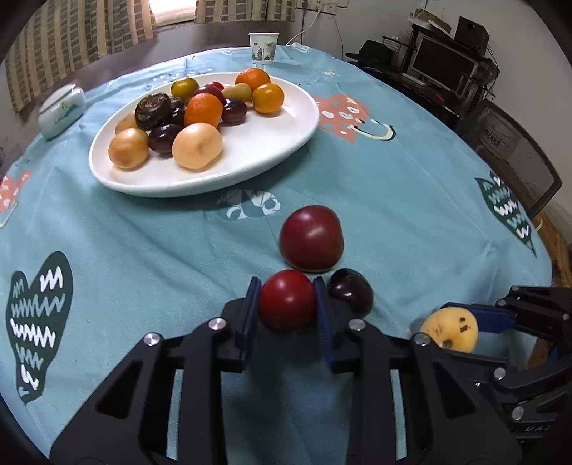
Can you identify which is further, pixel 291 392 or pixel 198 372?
pixel 291 392

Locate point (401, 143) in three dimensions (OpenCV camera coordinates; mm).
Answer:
(152, -110, 245)

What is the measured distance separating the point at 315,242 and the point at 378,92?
1.204 feet

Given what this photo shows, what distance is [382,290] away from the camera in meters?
0.133

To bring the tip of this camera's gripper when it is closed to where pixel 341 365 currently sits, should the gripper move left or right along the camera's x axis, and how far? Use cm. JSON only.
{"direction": "right", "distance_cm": 2.0}

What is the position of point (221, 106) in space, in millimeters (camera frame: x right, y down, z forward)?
(-64, -121, 189)

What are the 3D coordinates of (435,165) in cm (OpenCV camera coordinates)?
(19.1, -7.9, 22.5)

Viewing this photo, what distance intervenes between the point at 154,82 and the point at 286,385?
56.1 centimetres

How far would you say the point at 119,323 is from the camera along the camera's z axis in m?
0.100

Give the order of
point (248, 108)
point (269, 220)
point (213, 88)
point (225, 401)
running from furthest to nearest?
point (248, 108) → point (213, 88) → point (269, 220) → point (225, 401)

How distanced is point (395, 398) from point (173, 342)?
0.125 m

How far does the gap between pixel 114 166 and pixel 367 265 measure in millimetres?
247

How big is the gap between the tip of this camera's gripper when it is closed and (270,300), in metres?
0.029

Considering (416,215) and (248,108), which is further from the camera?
(248,108)

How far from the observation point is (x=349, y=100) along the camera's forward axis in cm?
30.3

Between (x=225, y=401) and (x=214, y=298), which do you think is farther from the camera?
(x=214, y=298)

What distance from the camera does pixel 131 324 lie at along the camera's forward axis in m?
0.102

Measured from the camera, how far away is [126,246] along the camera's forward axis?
13.1 centimetres

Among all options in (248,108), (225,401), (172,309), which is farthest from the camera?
(248,108)

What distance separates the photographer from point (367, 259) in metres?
0.146

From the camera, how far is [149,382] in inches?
1.73

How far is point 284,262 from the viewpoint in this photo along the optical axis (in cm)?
13.9

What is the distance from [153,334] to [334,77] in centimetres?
47.3

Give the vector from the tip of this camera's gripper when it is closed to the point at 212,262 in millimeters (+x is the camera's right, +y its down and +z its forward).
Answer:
(-47, -13, 4)

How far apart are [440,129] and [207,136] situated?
0.375 m

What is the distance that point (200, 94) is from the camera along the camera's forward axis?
17.6 centimetres

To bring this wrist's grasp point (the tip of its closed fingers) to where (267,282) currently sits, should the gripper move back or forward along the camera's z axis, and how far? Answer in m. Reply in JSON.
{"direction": "back", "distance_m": 0.021}
